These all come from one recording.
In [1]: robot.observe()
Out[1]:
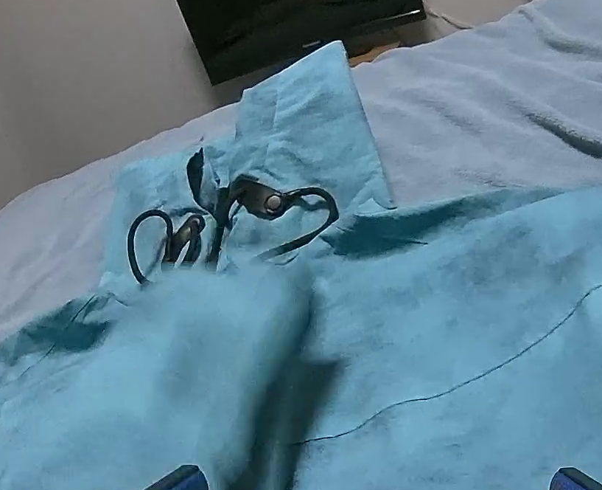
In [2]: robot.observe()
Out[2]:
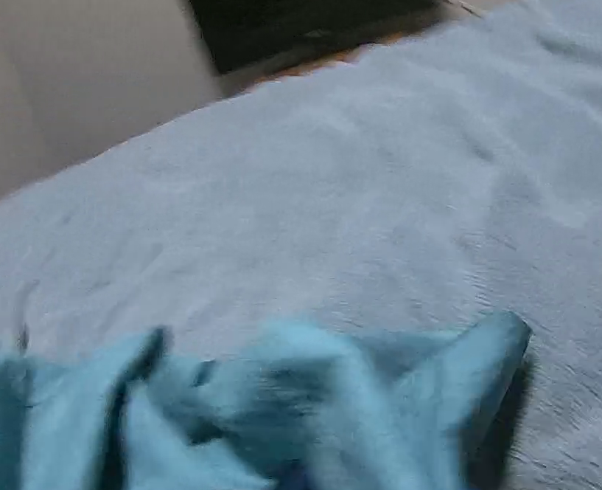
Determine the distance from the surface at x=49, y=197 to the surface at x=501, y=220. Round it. 75 cm or so.
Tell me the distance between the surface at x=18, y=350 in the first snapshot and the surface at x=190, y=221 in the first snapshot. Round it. They're about 21 cm apart.
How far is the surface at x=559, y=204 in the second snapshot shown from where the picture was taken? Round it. Looks like 29 cm.
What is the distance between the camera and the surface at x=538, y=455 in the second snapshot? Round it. Close to 17 cm.
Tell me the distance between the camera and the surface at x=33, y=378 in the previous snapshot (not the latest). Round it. Roughly 43 cm.
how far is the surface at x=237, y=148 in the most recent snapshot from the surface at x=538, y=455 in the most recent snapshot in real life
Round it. Best guess: 52 cm.
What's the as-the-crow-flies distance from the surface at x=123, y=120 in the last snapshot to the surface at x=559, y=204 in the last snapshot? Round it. Approximately 209 cm.
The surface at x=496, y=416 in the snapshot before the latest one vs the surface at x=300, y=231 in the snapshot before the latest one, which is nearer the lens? The surface at x=496, y=416 in the snapshot before the latest one is closest.
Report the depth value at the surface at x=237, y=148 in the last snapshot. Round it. 62 cm.
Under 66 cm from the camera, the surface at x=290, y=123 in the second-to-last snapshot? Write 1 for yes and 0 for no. 1
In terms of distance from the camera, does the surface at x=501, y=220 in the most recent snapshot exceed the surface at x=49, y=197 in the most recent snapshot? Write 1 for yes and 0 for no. 0
